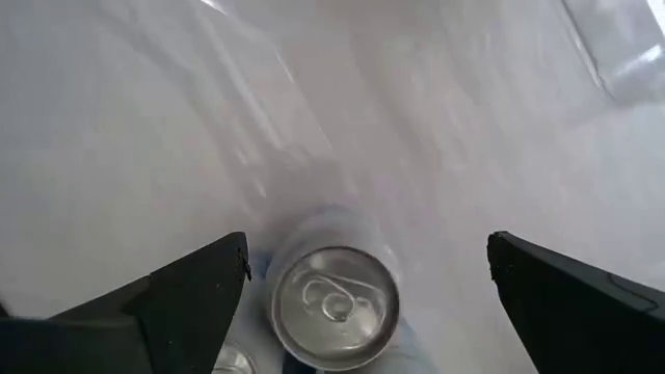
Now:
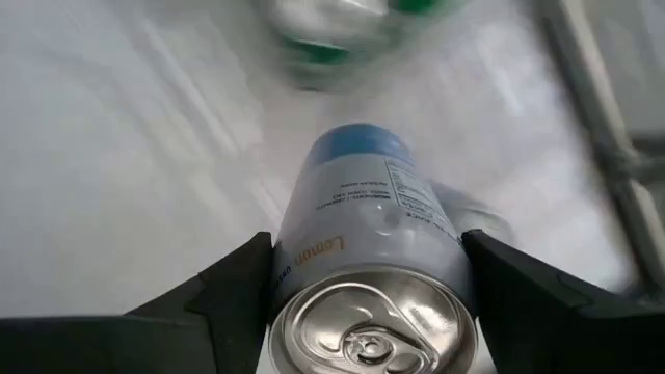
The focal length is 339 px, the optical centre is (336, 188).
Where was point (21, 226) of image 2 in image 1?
[183, 76]
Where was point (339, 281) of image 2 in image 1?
moved
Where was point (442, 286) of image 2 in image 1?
moved
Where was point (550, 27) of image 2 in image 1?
out of view
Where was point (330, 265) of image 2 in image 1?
moved
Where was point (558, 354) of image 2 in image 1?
on the gripper
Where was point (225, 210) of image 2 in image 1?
[409, 65]
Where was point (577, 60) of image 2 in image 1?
out of view
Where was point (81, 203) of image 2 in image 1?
[248, 51]
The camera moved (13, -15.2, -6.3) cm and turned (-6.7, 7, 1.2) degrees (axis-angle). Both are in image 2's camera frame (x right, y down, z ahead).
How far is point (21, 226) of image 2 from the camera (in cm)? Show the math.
Same point in image 1: (183, 76)
Lens distortion: small
With the camera's turn undone = (183, 76) rotated by (6.7, -7, -1.2) degrees = (118, 24)
Parallax in y = 24 - 226 = -202 px
Pixels from centre = 24 - 188 = -164 px
Depth = (focal length · move down - pixels from centre · move ahead) / parallax = (339 · (-15.2) - (-164) · (-6.3)) / (-202) = (-5152.8 - 1033.2) / (-202) = -6186 / (-202) = 30.6 cm
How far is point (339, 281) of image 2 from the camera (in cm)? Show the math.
Same point in image 1: it moved, so can't triangulate
Depth ≈ 9.0 cm
